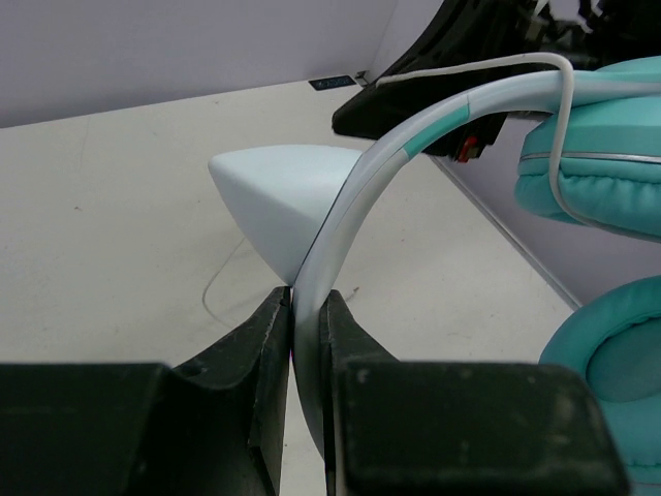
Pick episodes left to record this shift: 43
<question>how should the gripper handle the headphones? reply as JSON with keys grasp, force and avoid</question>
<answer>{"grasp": "pinch the curved band", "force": "gentle", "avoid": "snagging the cable or bending the band too far"}</answer>
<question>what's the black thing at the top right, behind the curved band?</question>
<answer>It looks like part of another robot arm or gripper.</answer>
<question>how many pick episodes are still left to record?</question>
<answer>43 episodes</answer>
<question>Who's closer to the camera, the surface at x=382, y=17 or the pale headband at x=341, y=227?</question>
<answer>pale headband at x=341, y=227</answer>
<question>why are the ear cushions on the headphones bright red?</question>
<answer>They aren't red, the ear cushions are teal.</answer>
<question>how far between the surface at x=120, y=274 and the cups at x=604, y=176
In cm, please. A rough figure will do. Number only.</question>
<answer>49</answer>
<question>The surface at x=333, y=52 farther than the cups at x=604, y=176 by, in cm? A rough figure will do. Number only.</question>
<answer>69</answer>
